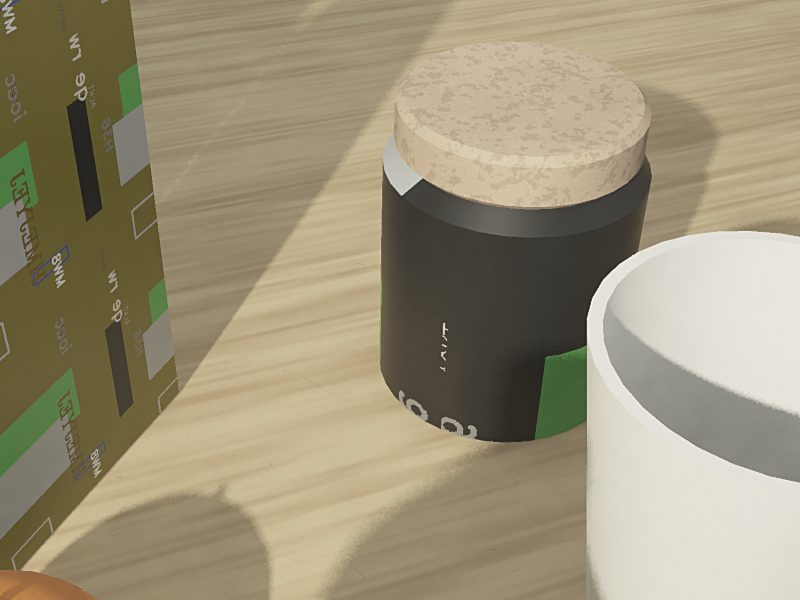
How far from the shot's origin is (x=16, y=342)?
266mm

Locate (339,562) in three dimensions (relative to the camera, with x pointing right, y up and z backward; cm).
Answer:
(-1.6, -6.8, -29.8)

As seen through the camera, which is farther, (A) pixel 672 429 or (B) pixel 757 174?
(B) pixel 757 174

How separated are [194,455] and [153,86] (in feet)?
0.742

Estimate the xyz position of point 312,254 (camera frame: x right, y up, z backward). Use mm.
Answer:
(-31, 16, -405)

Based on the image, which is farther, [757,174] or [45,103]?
[757,174]

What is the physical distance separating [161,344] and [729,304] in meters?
0.159

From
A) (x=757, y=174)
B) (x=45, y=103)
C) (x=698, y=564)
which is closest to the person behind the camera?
(x=698, y=564)

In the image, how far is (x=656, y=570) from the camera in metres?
0.223

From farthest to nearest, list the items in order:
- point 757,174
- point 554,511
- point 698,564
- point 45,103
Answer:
point 757,174 → point 554,511 → point 45,103 → point 698,564

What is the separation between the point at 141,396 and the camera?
0.326 metres

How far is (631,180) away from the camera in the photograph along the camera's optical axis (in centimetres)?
29.7

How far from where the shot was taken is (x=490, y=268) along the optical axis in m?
0.290

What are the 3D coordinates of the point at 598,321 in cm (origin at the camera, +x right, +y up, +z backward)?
(3.9, -0.4, -22.5)

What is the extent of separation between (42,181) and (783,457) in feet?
0.599

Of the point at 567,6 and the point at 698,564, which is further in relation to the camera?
the point at 567,6

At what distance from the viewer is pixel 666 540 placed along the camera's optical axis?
0.704 feet

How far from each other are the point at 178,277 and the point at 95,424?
95mm

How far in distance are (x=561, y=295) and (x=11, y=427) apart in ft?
0.455

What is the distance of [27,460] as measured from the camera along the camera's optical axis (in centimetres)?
28.3

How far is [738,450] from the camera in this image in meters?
0.276

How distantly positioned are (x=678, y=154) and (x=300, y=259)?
0.166 metres

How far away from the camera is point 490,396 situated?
316 millimetres
